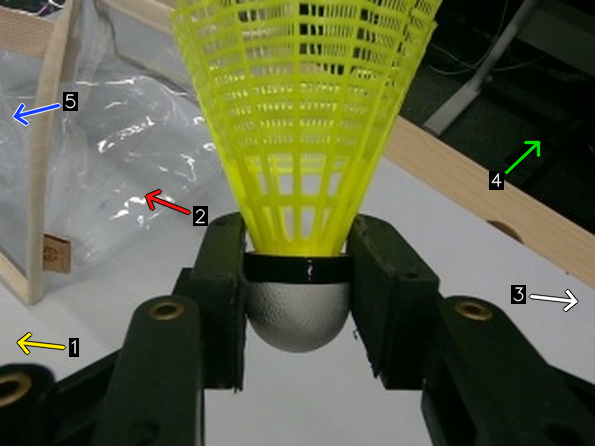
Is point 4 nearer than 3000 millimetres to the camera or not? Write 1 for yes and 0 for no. 1
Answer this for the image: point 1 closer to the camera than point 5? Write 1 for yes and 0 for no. 1
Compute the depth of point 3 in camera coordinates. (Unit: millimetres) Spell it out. three hundred sixty millimetres
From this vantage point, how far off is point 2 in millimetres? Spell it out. three hundred forty millimetres
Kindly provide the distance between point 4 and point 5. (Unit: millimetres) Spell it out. one thousand two hundred seventy-seven millimetres
